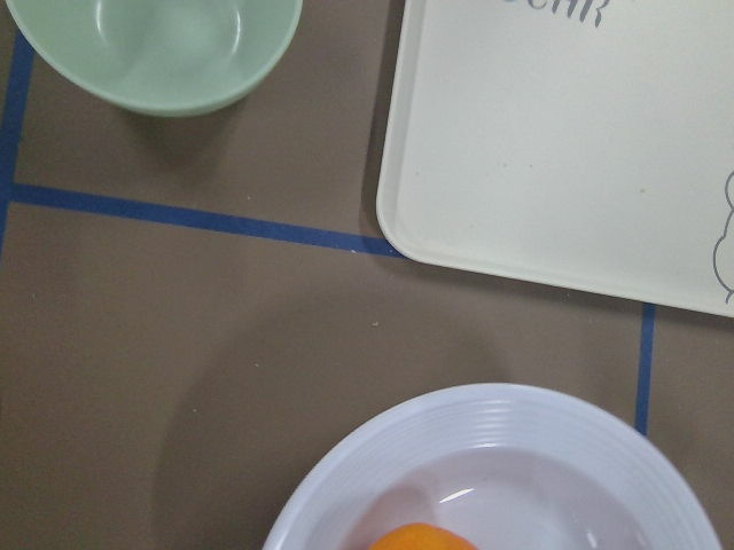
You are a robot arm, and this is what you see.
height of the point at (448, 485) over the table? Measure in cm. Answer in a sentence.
The point at (448, 485) is 4.4 cm above the table.
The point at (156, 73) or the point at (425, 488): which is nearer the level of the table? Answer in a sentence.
The one that's lower is the point at (156, 73).
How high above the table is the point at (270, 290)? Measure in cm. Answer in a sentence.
The point at (270, 290) is 0.0 cm above the table.
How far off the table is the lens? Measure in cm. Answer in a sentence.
The camera is 31.1 cm above the table.
